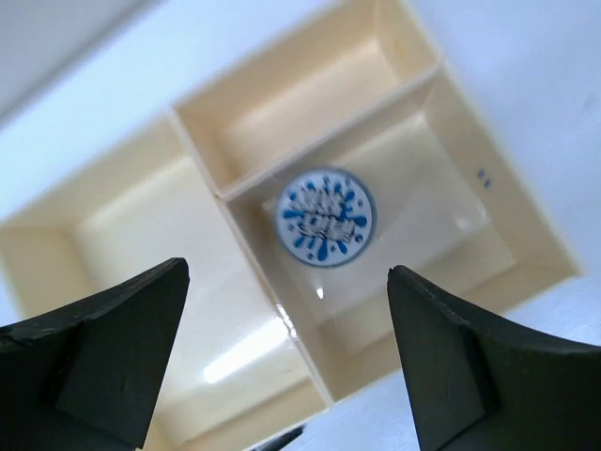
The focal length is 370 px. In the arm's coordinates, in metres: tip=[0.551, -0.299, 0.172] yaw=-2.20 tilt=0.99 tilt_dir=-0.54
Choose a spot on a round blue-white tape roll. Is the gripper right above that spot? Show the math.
Round blue-white tape roll: pixel (326, 207)
Going straight down, the gripper lands at: (310, 268)
Error right in the picture ~ 0.010 m
Error up in the picture ~ 0.039 m
Picture right, in the arm's axes = (cos(yaw), sin(yaw)) = (cos(-2.20), sin(-2.20)) = (-0.589, -0.808)
Picture up, in the arm's axes = (-sin(yaw), cos(yaw)) = (0.808, -0.589)
Move = error right * picture right + error up * picture up = 0.010 * (-0.589, -0.808) + 0.039 * (0.808, -0.589) = (0.026, -0.031) m
New position = tip + move = (0.551, -0.299) + (0.026, -0.031) = (0.577, -0.330) m
Distance to move = sqrt(0.026**2 + (-0.031)**2) = 0.040 m
Lined up (within 0.02 m)? 0.040 >= 0.02, so no
